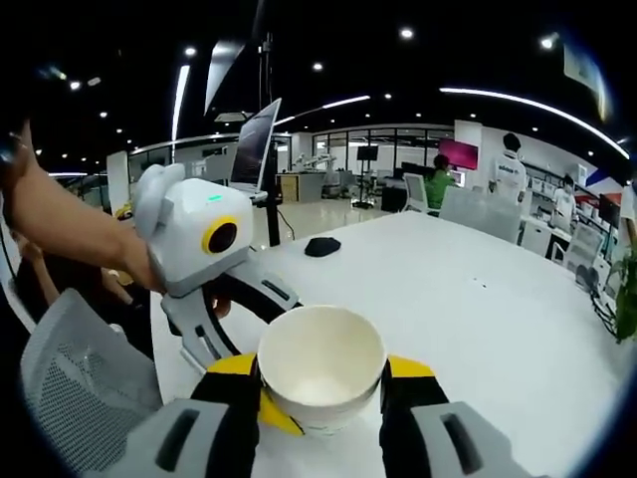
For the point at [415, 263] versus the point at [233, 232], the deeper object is the point at [415, 263].
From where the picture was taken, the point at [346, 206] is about 4.597 metres away.
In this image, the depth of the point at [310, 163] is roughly 4.941 metres.
